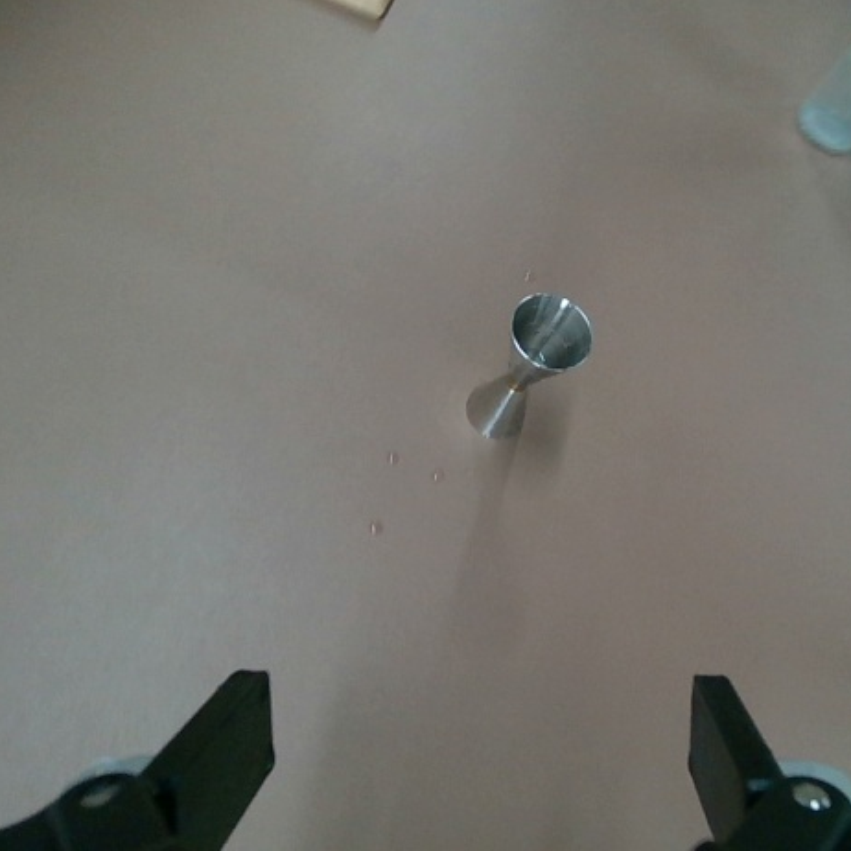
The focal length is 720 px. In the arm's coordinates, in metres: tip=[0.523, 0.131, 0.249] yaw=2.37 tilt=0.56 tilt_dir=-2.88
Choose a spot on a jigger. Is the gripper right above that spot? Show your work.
Jigger: at (533, 358)
Spot straight below the gripper: (371, 700)
Error right in the picture: about 0.081 m
Error up in the picture: about 0.197 m
Picture right, in the arm's axes = (cos(yaw), sin(yaw)) = (cos(2.37), sin(2.37)) = (-0.717, 0.697)
Picture up, in the arm's axes = (-sin(yaw), cos(yaw)) = (-0.697, -0.717)
Move = error right * picture right + error up * picture up = 0.081 * (-0.717, 0.697) + 0.197 * (-0.697, -0.717) = (-0.195, -0.085) m
Goal = tip + move = (0.523, 0.131) + (-0.195, -0.085) = (0.328, 0.046) m
Distance to move = sqrt((-0.195)^2 + (-0.085)^2) = 0.213 m
Lined up (within 0.02 m)? 0.213 >= 0.02, so no
